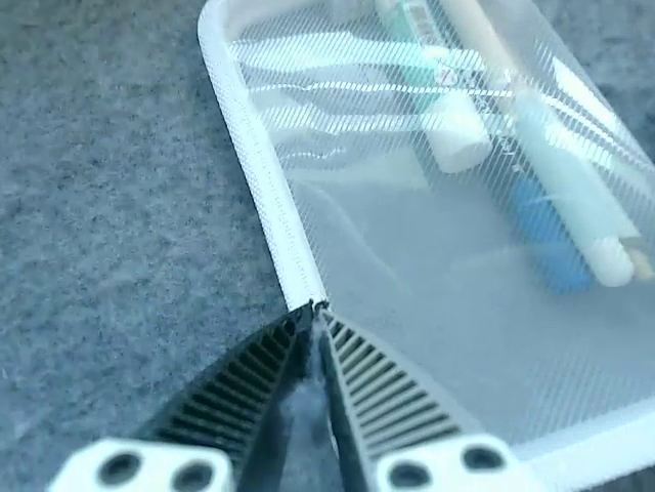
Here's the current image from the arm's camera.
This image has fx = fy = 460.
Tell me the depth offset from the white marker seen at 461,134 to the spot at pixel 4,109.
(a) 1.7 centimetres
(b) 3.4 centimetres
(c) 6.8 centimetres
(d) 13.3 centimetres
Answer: b
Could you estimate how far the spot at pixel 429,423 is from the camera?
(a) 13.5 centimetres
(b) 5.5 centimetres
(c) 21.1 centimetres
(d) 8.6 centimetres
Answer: d
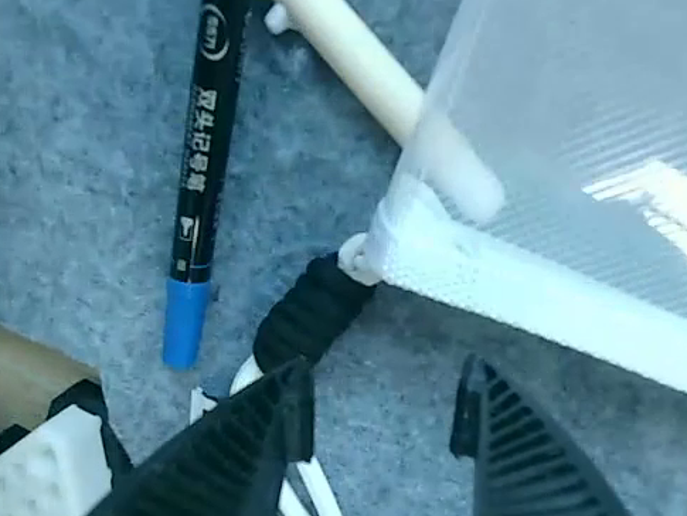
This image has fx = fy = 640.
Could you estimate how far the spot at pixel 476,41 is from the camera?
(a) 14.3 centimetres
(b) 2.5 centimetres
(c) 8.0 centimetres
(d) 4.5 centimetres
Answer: a
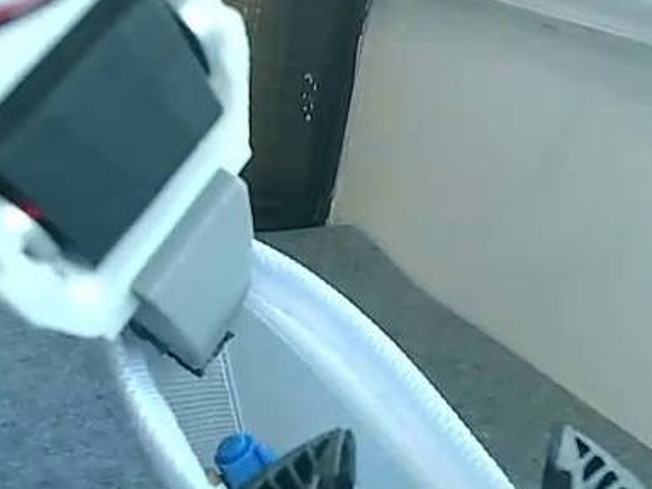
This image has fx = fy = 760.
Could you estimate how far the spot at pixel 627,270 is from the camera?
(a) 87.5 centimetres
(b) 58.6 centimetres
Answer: b
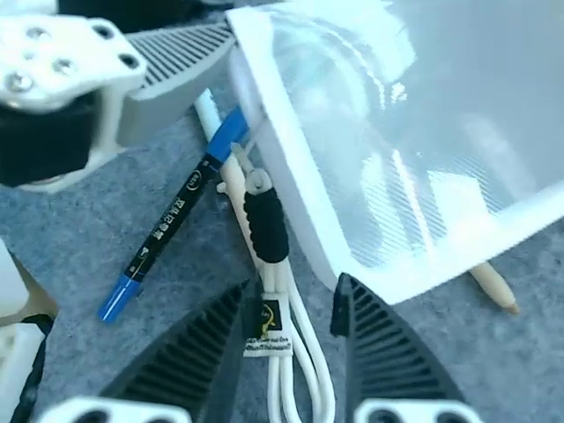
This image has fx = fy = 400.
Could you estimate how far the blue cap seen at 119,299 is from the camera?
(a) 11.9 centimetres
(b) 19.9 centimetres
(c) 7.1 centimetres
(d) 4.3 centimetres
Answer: b
